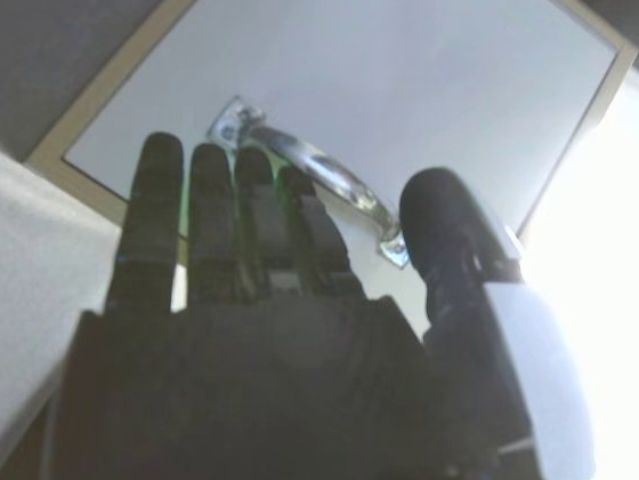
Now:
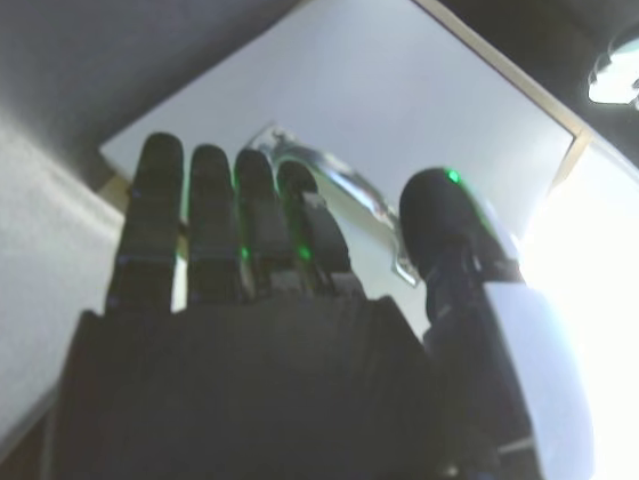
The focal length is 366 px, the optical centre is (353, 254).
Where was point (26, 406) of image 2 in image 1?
[13, 410]
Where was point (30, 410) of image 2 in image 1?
[19, 414]
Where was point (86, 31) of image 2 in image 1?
out of view
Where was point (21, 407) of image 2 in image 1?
[5, 412]
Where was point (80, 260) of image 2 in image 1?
[30, 248]
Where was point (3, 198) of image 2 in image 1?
out of view
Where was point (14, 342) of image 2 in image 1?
out of view
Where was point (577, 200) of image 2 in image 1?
[605, 139]
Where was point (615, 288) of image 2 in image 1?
out of view
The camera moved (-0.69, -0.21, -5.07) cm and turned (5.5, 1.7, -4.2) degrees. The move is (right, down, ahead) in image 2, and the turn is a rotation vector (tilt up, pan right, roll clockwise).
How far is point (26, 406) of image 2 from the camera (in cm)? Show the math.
Match in image 1: (13, 410)
Lens distortion: too large to triangulate
Depth by eye ≈ 33.6 cm
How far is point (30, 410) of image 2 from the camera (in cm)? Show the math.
Match in image 1: (19, 414)
Lens distortion: too large to triangulate
Depth by eye ≈ 34.8 cm
